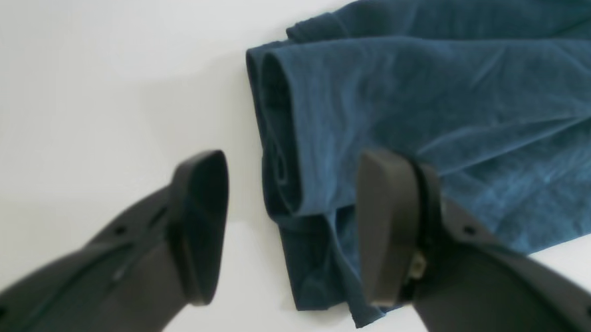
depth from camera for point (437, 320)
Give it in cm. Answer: Approximately 8.3 cm
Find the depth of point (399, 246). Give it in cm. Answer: Approximately 8.3 cm
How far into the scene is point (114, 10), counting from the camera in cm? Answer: Approximately 17.2 cm
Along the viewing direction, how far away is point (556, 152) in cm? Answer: Approximately 20.9 cm
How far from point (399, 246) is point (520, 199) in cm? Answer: Approximately 17.0 cm
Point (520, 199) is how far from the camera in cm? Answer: Approximately 21.2 cm
